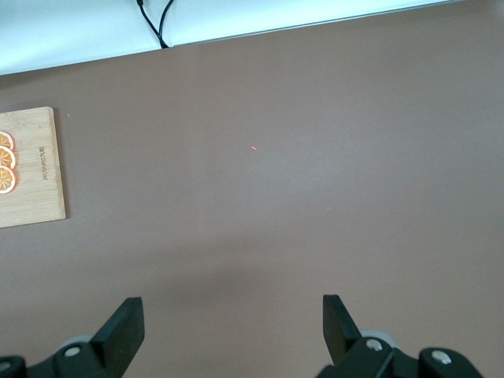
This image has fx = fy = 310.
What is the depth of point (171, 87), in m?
0.636
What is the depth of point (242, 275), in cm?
62.2
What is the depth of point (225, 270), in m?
0.624
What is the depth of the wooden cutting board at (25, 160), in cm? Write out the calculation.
True size ≈ 23.4 cm
Edges: (20, 111), (33, 222)
Apparent size = √((33 - 20)² + (222 - 111)²) = 112 px
Distance from the camera = focal length × true size / apparent size = 310 × 23.4 / 112 = 64.8 cm
